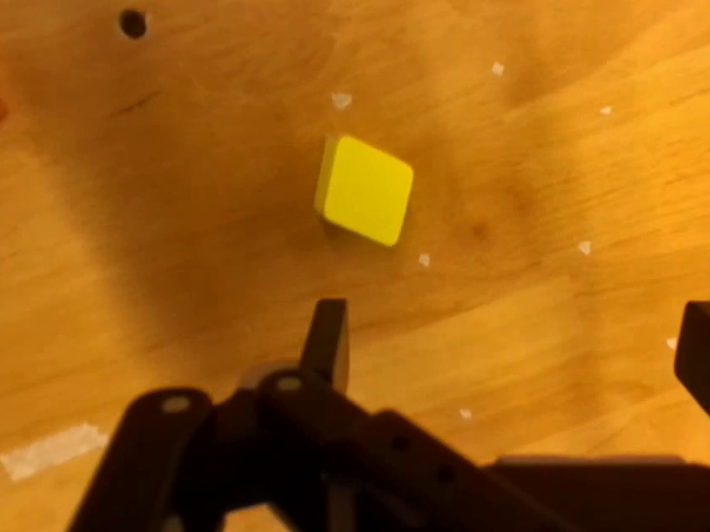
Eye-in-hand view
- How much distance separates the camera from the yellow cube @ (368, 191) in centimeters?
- 20.7 cm
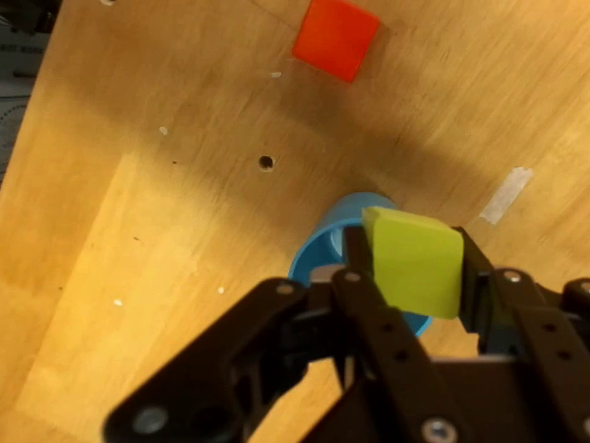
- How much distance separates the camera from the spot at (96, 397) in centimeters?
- 37.5 cm
